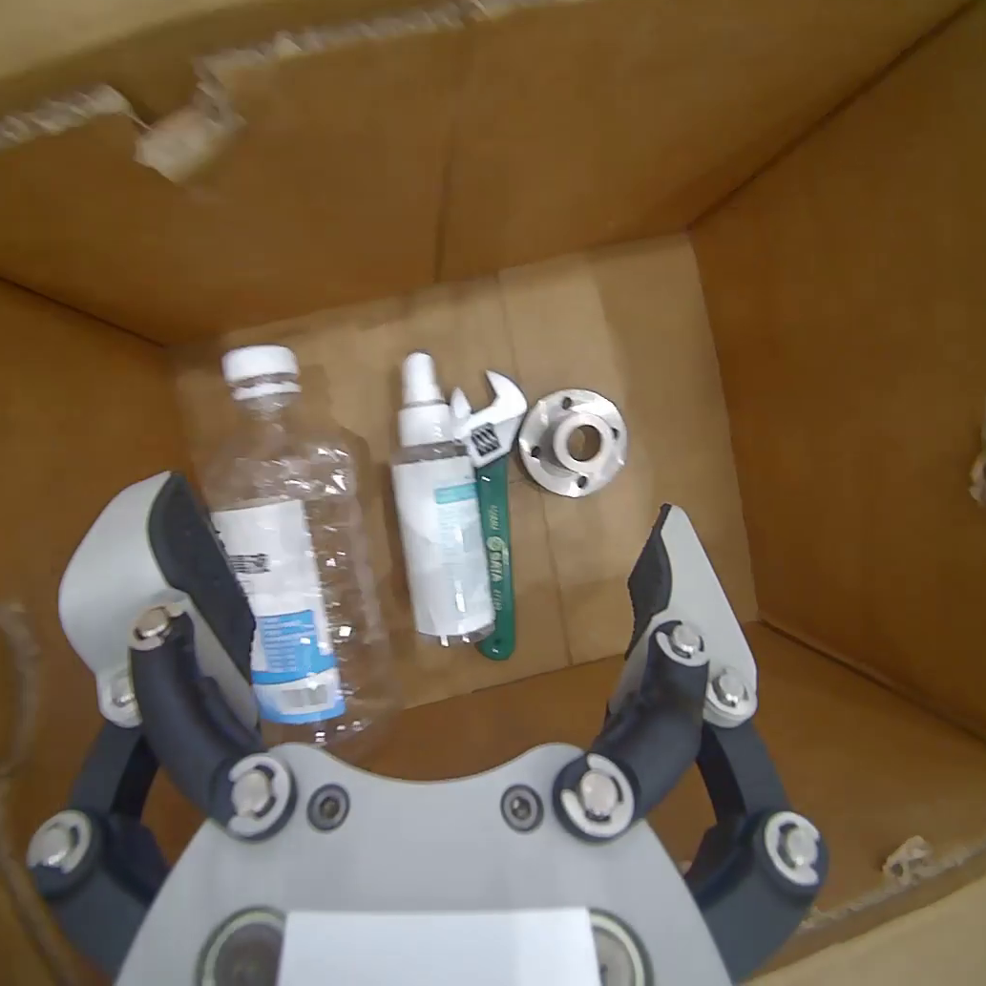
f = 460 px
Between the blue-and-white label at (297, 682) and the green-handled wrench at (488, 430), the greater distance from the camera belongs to the green-handled wrench.
